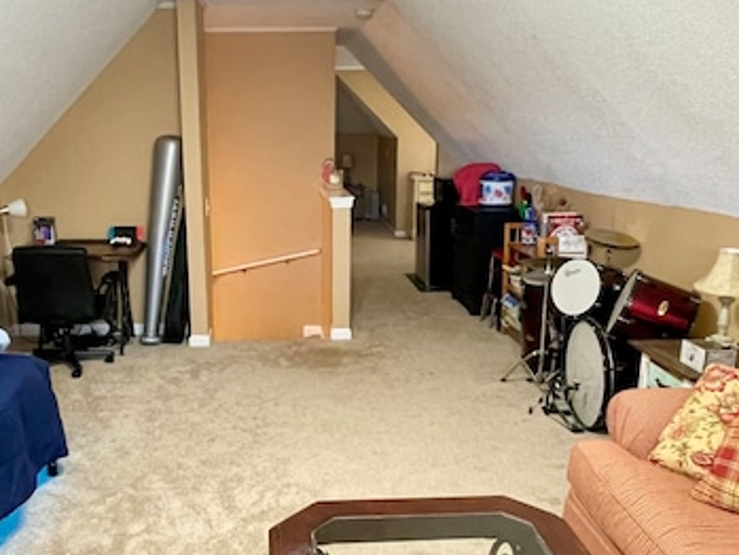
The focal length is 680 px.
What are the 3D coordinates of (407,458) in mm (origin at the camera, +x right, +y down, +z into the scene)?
(164, 830, 3148)

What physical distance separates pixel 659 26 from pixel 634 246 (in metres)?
1.44

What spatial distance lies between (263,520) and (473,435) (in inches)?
48.3

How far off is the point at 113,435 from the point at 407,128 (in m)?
7.21

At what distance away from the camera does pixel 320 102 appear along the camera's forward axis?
555cm

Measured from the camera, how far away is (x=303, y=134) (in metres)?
5.57

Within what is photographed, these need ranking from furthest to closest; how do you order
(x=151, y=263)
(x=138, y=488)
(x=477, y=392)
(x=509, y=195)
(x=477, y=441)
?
(x=509, y=195) > (x=151, y=263) > (x=477, y=392) > (x=477, y=441) > (x=138, y=488)

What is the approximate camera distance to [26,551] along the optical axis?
2.33 metres

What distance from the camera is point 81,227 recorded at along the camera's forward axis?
4.78 meters

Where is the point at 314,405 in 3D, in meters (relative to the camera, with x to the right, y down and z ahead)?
(-0.31, 0.70, 3.70)

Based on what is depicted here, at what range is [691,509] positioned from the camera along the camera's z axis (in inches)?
77.0

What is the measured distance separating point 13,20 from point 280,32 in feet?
9.07

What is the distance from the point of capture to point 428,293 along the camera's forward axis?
21.0ft

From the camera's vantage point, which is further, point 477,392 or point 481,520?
point 477,392

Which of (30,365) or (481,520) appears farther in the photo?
(30,365)

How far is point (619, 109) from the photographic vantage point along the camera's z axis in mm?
3157

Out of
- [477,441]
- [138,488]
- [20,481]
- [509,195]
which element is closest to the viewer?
[20,481]

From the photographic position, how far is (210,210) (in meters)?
5.52

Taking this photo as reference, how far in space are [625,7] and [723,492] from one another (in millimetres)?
1618

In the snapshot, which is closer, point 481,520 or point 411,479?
point 481,520

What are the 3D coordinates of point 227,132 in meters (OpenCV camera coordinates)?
(-1.18, -1.19, 5.52)

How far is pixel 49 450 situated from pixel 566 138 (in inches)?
123

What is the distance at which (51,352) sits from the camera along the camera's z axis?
14.0 ft
